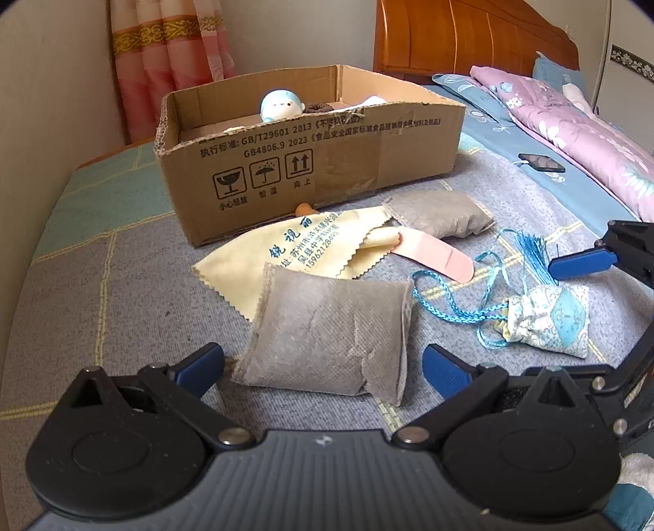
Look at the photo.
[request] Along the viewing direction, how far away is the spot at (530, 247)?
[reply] Roughly 207 millimeters
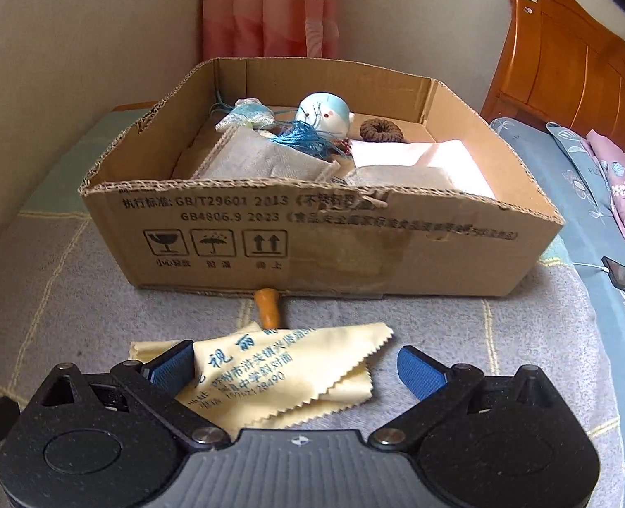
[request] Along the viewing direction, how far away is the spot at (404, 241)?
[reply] Roughly 138 millimeters
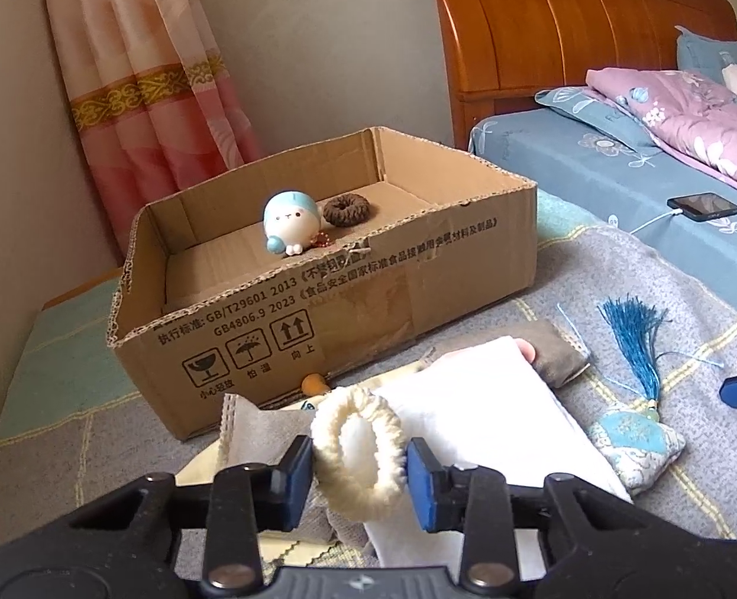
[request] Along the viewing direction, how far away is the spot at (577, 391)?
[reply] Roughly 213 millimeters
